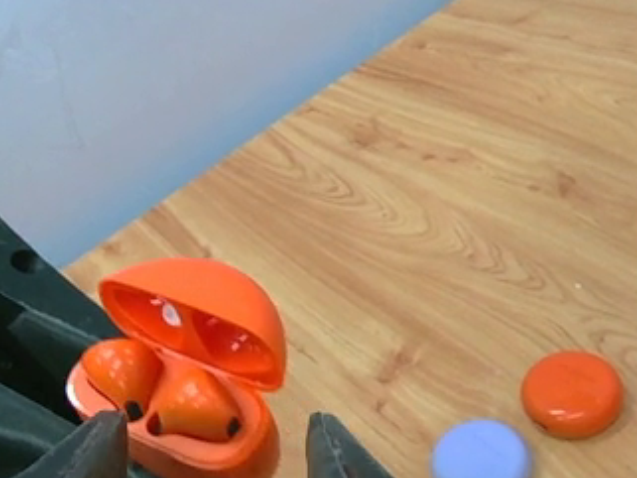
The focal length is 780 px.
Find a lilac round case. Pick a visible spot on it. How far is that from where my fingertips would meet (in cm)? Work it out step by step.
Where the fingertips would meet: at (214, 433), depth ~ 14.9 cm
Lilac round case: at (483, 463), depth ~ 38.1 cm
Forward = object depth - fingertip depth = 38.1 - 14.9 = 23.2 cm
Right of the fingertips ~ 12.3 cm
Down from the fingertips ~ 4.5 cm
Distance = sqrt(forward**2 + right**2 + down**2) = sqrt(23.2**2 + 12.3**2 + 4.5**2) = 26.6 cm
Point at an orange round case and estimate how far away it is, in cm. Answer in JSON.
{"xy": [572, 393], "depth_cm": 39.0}
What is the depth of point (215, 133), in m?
0.739
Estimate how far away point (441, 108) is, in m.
0.646
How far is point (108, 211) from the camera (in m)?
0.721
